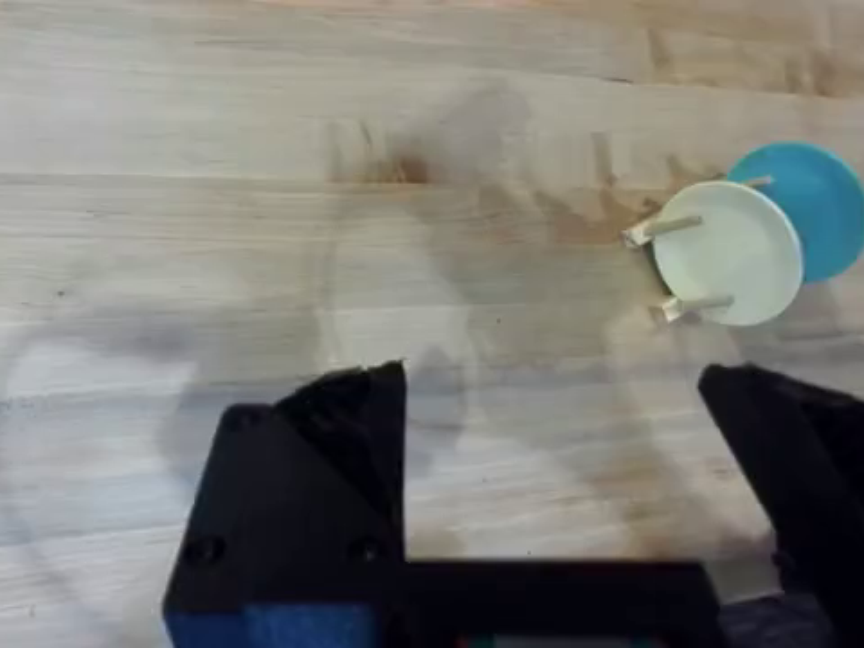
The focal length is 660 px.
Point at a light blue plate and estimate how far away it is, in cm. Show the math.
Position in the image: (816, 191)
Edge pixels: (769, 145), (853, 259)
Size in pixels = √((853 − 769)² + (259 − 145)²) = 142 px
Actual size ≈ 10.5 cm
Distance from the camera = focal length × actual size / size in pixels = 660 × 10.5 / 142 = 48.8 cm
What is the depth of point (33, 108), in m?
0.411
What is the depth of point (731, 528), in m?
0.570
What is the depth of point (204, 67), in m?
0.444
